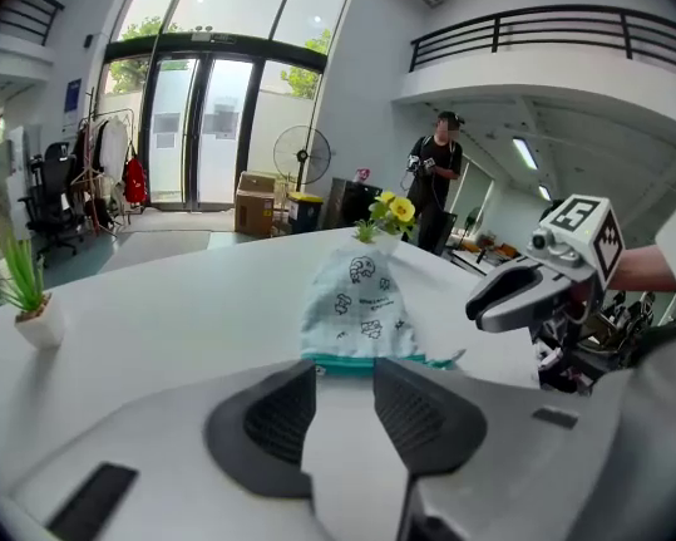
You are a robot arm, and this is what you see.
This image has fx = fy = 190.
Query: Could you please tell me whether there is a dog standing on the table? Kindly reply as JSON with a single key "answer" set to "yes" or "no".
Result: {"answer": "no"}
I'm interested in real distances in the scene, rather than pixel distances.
Query: Report the point-to-point distance between the spot at x=341, y=299 and the spot at x=477, y=186.
Result: approximately 5.89 metres
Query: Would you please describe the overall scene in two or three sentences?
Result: A gripper reaches over a white table holding a light blue printed fabric item with a teal edge, along with potted plants, and a second gripper with black-and-white markers is on the right. Behind the table is a bright room with tall glass doors, a standing fan, cardboard boxes and a rack of clothes. A person dressed in black stands in the background, below a balcony with a dark railing.
Query: What is the Euclidean distance between the spot at x=391, y=118 and the pouch seen at x=361, y=300?
Result: approximately 3.56 metres
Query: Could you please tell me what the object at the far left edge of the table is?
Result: It is a small green plant with spiky leaves in a white pot.
Query: Taking the pouch seen at x=361, y=300 as the closer one, how much farther is the spot at x=477, y=186?
Result: approximately 3.90 metres
Query: The spot at x=242, y=183 vs the spot at x=341, y=299: is the first one nearer the camera?
Result: no
